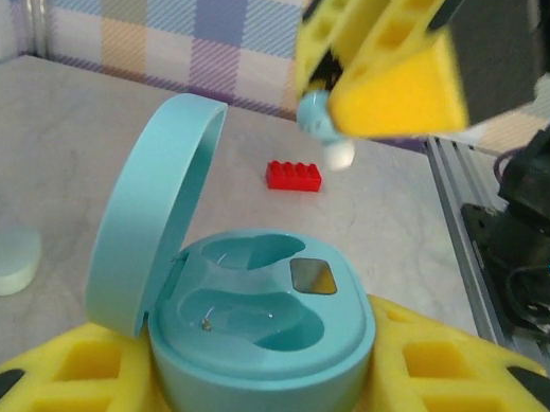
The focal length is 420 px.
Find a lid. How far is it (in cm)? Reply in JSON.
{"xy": [158, 186], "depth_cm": 5.6}
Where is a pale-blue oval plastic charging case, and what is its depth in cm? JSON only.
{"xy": [258, 317], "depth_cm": 7.4}
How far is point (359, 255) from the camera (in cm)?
42.9
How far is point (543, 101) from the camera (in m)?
0.66
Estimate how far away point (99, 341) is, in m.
0.07
